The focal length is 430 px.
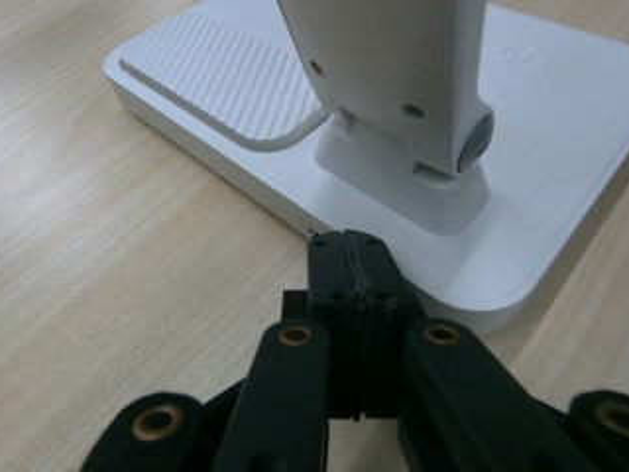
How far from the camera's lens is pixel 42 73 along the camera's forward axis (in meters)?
0.198

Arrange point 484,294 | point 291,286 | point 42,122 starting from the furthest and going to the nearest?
point 42,122 → point 291,286 → point 484,294

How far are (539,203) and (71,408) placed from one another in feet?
0.429

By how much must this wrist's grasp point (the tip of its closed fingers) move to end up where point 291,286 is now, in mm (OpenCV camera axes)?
(-15, 7, 9)

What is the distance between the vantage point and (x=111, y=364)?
0.114 metres

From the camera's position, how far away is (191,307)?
12.1 cm

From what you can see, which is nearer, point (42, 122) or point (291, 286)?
point (291, 286)

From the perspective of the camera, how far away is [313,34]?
0.074 meters

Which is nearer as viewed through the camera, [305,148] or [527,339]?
[527,339]

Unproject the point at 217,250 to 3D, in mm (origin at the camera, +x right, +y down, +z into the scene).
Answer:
(-30, 5, 131)

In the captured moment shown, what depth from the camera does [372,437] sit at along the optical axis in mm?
86

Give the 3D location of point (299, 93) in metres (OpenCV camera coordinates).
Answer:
(-0.005, -0.045, 0.136)

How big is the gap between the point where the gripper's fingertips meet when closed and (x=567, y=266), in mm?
61

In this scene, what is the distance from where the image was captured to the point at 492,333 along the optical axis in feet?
0.355

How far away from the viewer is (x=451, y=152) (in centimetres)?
7.6

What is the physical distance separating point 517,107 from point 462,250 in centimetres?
5.6

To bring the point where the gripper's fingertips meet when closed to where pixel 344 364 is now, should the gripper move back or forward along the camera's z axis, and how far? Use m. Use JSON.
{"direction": "back", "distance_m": 0.036}

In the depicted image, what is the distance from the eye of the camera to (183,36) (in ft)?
0.533

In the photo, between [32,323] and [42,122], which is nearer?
[32,323]

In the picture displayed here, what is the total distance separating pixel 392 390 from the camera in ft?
0.253

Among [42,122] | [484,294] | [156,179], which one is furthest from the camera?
[42,122]

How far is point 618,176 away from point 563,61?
1.62 inches

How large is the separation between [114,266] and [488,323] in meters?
0.108

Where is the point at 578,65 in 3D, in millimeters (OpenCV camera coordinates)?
(85, -55, 138)

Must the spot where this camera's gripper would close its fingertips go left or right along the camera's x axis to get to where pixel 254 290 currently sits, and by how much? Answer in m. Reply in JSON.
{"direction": "left", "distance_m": 0.026}

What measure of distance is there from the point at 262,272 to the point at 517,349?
0.232ft

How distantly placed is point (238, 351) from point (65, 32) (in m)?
0.204
